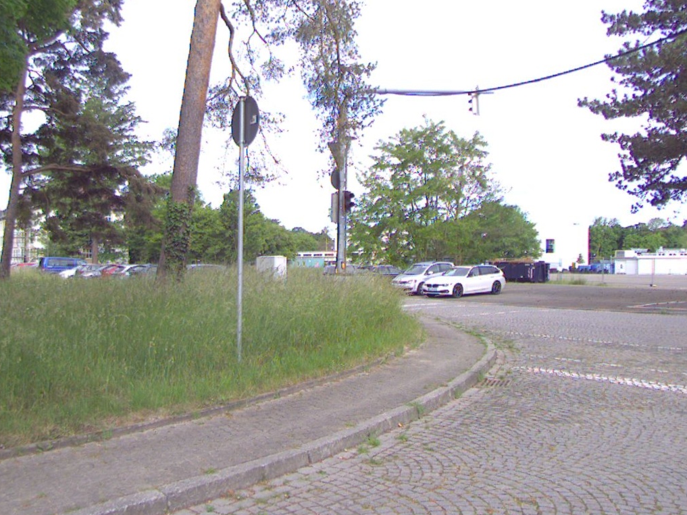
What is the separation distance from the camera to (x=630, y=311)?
68.5 ft

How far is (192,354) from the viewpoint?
24.3 feet

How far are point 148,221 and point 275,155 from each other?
16363 millimetres

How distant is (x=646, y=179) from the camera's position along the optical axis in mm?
30208

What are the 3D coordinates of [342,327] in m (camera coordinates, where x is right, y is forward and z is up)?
(-0.05, 10.18, -1.01)

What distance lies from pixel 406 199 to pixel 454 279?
13186 mm

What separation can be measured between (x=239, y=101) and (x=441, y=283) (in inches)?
971

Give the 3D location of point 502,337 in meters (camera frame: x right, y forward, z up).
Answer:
(3.28, 14.59, -1.62)

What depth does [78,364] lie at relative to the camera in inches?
247

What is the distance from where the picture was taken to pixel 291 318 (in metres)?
9.05

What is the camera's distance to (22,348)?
6.33 metres

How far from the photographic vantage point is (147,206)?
97.8 ft

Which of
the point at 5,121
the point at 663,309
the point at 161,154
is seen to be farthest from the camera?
the point at 5,121

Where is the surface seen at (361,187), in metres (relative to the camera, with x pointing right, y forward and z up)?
(0.99, 40.93, 4.08)

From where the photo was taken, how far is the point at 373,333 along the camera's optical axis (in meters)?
10.8

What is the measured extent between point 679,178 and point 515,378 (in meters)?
25.1

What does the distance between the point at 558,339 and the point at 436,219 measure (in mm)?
28003

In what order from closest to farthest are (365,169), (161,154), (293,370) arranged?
1. (293,370)
2. (161,154)
3. (365,169)

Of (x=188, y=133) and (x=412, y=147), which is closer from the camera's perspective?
(x=188, y=133)

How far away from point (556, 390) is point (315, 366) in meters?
2.88

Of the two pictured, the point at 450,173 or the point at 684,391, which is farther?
the point at 450,173

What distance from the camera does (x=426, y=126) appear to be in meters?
43.6

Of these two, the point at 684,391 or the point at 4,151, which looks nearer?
the point at 684,391
